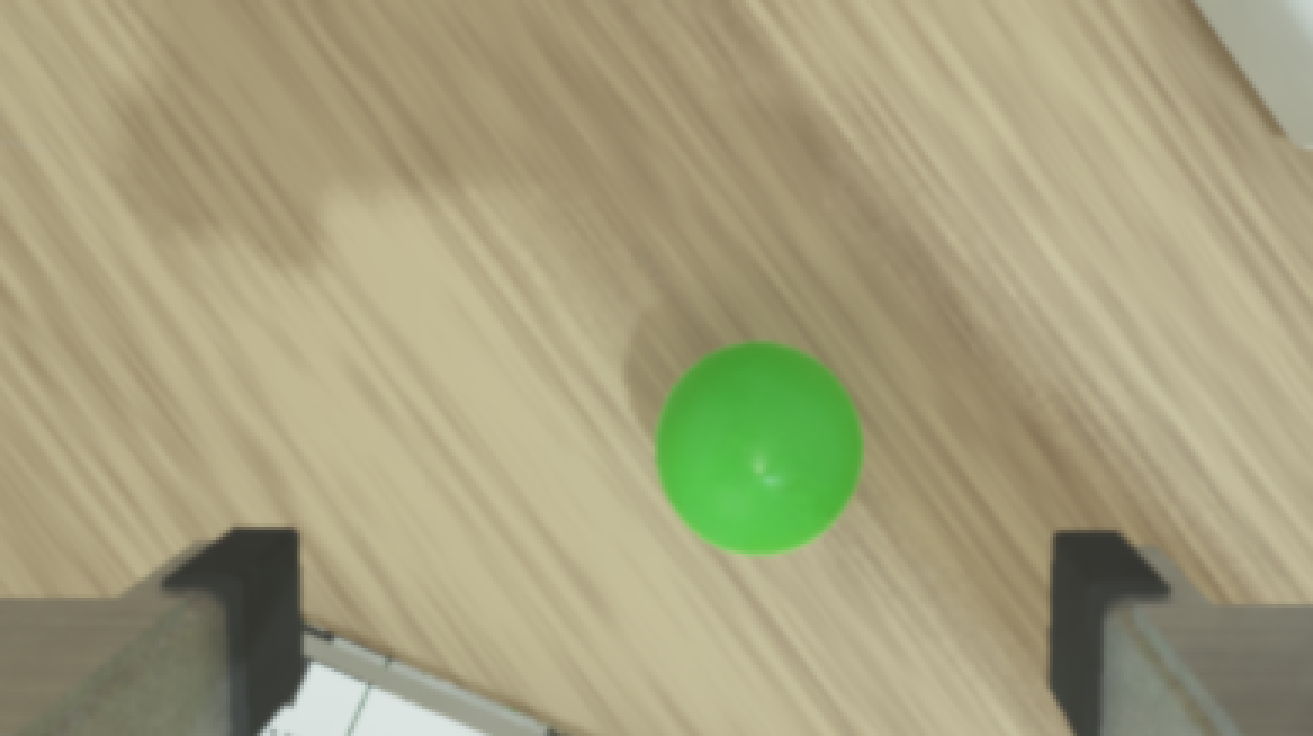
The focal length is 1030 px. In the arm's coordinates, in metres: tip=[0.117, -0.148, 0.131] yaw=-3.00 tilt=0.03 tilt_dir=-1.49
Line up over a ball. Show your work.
Ball: at (757, 447)
Spot straight below the gripper: (702, 458)
Offset right in the picture ≈ 0.011 m
Offset up in the picture ≈ 0.004 m
Picture right, in the arm's axes = (cos(yaw), sin(yaw)) = (cos(-3.00), sin(-3.00)) = (-0.990, -0.141)
Picture up, in the arm's axes = (-sin(yaw), cos(yaw)) = (0.141, -0.990)
Move = offset right × picture right + offset up × picture up = 0.011 × (-0.990, -0.141) + 0.004 × (0.141, -0.990) = (-0.010, -0.006) m
Target = tip + move = (0.117, -0.148) + (-0.010, -0.006) = (0.107, -0.154) m
Distance to move = √((-0.010)² + (-0.006)²) = 0.012 m
Lined up before moving (within 0.02 m)? 0.012 < 0.02, so yes
